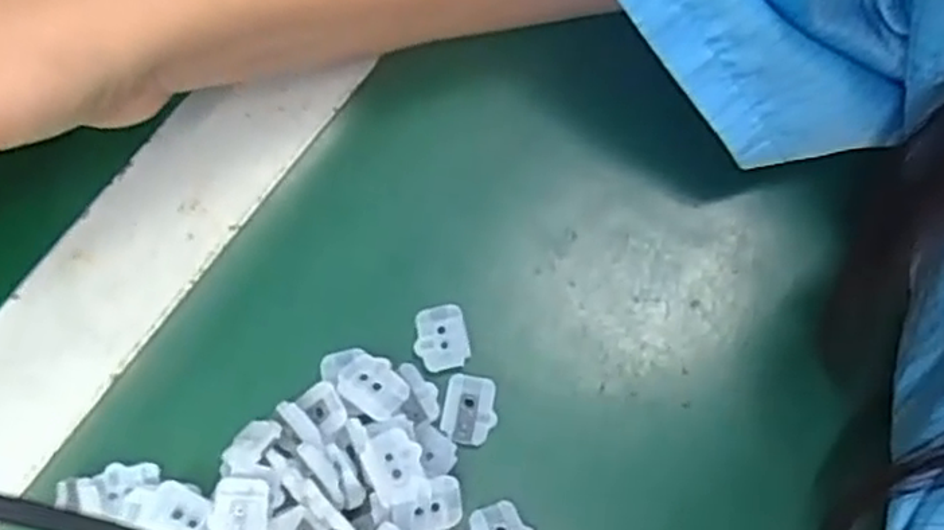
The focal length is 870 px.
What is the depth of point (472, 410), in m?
0.28
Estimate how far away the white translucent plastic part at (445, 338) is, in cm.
28.5
